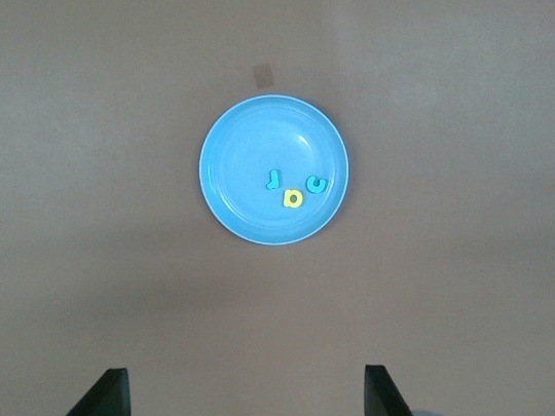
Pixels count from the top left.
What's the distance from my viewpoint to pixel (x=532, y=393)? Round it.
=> 59 cm.
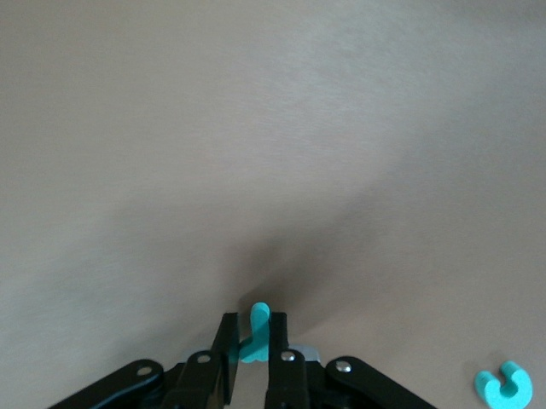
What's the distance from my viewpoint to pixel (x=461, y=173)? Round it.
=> 16 cm.
